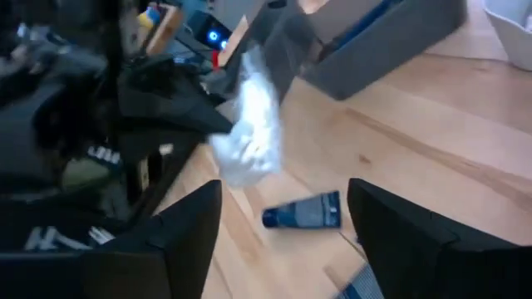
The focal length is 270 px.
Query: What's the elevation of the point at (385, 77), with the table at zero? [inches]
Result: 0.0 in
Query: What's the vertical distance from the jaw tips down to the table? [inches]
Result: 7.9 in
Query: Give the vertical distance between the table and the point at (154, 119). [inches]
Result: 8.9 in
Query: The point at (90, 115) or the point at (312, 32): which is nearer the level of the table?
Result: the point at (312, 32)
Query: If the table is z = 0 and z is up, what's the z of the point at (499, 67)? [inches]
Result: 0.0 in
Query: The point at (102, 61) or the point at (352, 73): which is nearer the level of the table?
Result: the point at (352, 73)
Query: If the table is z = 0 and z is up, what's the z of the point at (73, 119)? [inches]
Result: 10.5 in
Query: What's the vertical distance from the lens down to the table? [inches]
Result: 11.2 in
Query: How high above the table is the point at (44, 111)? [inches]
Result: 11.1 in
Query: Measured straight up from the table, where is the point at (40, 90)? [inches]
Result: 11.4 in
